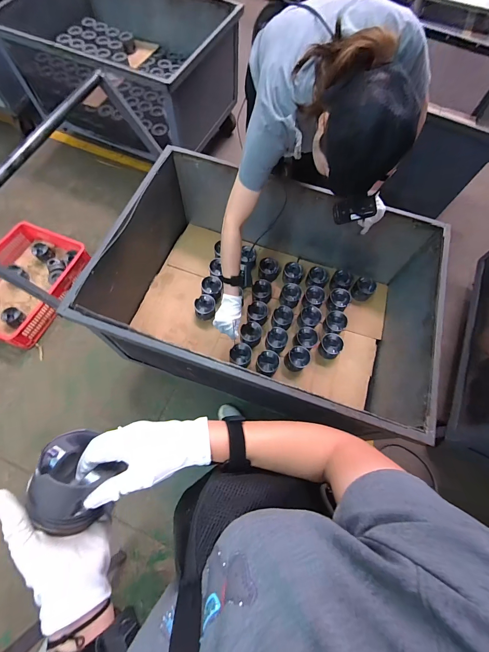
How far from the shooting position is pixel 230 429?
37.4cm

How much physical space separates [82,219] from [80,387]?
103.0 cm

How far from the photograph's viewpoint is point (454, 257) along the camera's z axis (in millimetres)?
1630

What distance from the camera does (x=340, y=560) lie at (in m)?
0.213

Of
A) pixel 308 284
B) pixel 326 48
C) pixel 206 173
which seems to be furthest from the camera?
pixel 308 284

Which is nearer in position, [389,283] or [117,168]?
[389,283]

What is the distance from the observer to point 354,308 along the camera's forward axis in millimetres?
1283

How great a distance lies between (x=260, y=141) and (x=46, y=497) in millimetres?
781

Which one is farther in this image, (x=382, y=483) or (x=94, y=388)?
(x=94, y=388)

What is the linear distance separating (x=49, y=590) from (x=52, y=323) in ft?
4.804

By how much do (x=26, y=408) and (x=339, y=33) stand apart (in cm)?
175.6

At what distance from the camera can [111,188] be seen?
1.813 metres

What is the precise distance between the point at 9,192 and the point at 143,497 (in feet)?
6.172

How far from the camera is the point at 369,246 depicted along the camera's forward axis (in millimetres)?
1222

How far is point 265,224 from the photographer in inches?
47.07

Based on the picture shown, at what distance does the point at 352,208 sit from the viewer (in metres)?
0.661

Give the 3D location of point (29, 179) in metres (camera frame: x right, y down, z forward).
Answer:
(-1.322, -0.898, 1.787)

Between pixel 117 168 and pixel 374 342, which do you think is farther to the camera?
pixel 117 168

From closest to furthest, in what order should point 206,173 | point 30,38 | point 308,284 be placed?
point 206,173 < point 308,284 < point 30,38

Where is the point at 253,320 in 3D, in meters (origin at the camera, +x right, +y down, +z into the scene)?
(0.037, -0.025, 1.196)

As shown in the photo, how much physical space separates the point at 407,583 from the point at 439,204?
71.12 inches

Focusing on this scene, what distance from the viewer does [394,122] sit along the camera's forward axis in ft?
1.625

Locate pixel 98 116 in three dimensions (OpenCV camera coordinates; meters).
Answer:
(-0.842, -1.208, 1.677)
